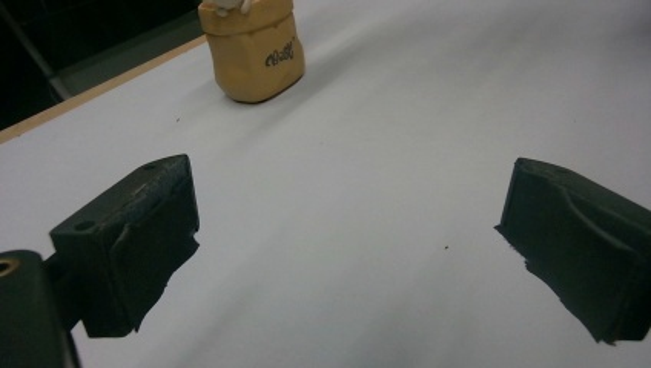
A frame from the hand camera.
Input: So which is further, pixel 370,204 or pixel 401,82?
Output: pixel 401,82
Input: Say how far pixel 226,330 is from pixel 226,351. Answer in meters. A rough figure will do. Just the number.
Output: 0.01
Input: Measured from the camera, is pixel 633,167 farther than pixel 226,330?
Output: Yep.
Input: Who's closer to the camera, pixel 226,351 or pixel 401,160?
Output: pixel 226,351
